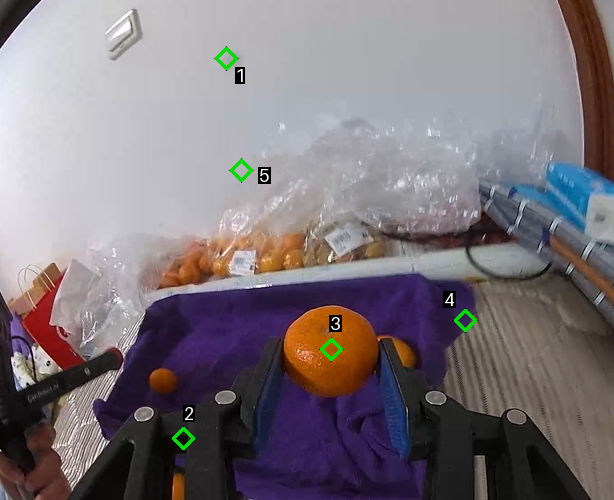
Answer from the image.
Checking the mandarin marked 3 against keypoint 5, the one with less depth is the mandarin marked 3.
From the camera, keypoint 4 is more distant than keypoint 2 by 6.3 inches.
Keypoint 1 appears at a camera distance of 13.9 inches.
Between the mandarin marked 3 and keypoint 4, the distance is 7.2 inches.
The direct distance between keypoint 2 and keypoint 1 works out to 18.5 inches.
